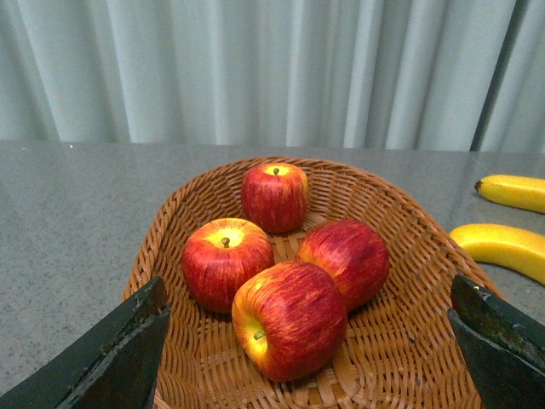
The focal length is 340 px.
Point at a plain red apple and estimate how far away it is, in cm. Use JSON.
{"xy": [290, 317], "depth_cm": 19.1}
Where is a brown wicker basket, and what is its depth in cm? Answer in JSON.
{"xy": [400, 360], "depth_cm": 23.5}
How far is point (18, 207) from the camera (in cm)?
43.1
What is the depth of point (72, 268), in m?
0.329
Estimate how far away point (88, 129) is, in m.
0.648
